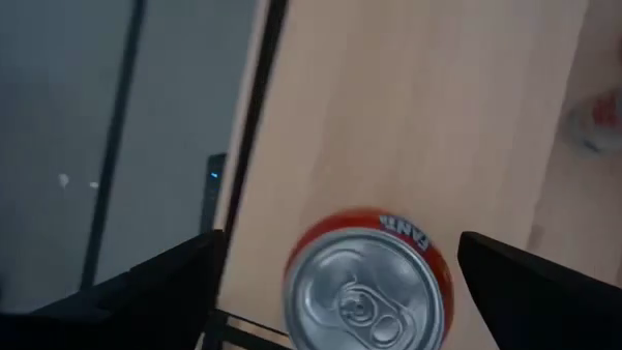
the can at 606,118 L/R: right
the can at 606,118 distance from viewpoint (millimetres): 271
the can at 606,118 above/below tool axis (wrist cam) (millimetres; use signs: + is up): 18
